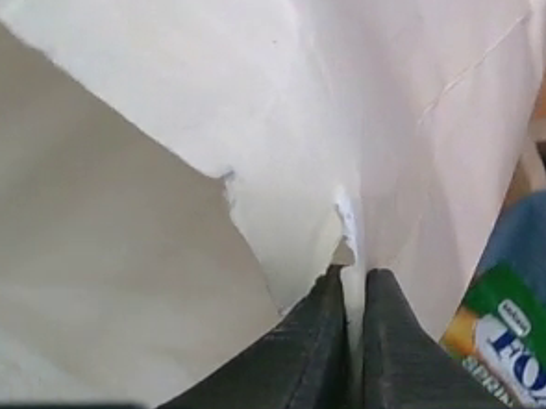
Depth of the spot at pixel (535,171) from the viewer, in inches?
16.0 in
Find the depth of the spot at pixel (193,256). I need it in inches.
14.3 in
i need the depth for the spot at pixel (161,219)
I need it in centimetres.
36.5 cm
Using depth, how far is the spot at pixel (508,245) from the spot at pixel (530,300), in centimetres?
3.5 cm
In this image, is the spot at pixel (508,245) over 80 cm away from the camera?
No
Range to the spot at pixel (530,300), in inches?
16.0 in
